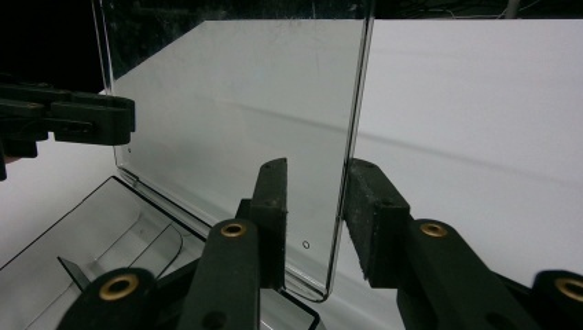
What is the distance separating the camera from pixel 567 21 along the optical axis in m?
0.27

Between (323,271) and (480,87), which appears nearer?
(323,271)

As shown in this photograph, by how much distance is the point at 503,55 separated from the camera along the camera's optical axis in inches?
10.25

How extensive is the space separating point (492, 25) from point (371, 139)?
19.5 centimetres

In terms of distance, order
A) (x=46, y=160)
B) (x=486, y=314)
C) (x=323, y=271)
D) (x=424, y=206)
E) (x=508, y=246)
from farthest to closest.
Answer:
1. (x=46, y=160)
2. (x=424, y=206)
3. (x=508, y=246)
4. (x=323, y=271)
5. (x=486, y=314)

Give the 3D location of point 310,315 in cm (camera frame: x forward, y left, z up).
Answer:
(11.6, -0.7, -5.9)

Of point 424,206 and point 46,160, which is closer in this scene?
point 424,206

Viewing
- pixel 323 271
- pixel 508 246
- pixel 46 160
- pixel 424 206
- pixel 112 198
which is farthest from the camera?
pixel 46 160

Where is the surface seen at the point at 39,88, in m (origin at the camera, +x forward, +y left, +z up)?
(0.199, 0.169, 0.051)

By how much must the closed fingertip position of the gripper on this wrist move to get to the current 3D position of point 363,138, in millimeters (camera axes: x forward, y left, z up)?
(124, -49, 27)

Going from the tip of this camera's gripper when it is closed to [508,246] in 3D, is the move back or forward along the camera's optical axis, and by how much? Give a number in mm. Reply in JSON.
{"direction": "forward", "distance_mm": 41}

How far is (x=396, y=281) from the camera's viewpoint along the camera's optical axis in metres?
0.08

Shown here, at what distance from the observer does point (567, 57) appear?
23.8cm

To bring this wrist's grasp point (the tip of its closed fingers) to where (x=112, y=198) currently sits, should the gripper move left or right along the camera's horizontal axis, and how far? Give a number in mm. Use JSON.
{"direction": "left", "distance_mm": 139}

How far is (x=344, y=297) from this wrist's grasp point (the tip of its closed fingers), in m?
0.08

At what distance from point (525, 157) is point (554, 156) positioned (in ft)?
0.05

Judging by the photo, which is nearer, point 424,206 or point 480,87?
point 424,206

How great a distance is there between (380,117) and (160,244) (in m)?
0.20

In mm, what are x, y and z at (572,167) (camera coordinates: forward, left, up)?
(174, -165, -1)

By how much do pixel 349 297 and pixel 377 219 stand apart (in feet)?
0.34

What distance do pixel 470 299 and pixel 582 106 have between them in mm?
235

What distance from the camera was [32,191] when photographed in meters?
0.31

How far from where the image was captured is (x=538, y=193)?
16.9 centimetres

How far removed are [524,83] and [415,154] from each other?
11.1 centimetres

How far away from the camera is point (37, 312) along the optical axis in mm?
199

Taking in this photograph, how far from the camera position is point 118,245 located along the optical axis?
22.5 cm

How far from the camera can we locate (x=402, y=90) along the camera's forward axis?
26.5 centimetres
